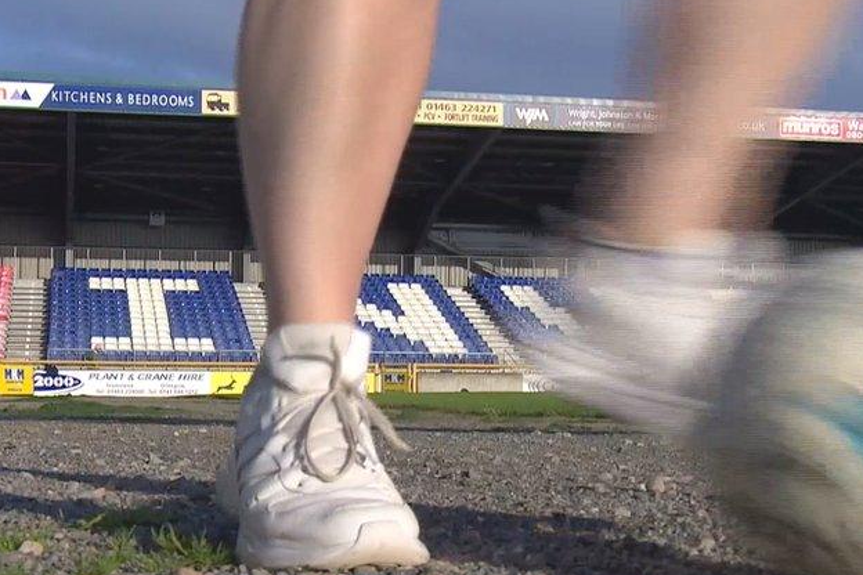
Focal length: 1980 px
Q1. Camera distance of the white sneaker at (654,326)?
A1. 1.3 m

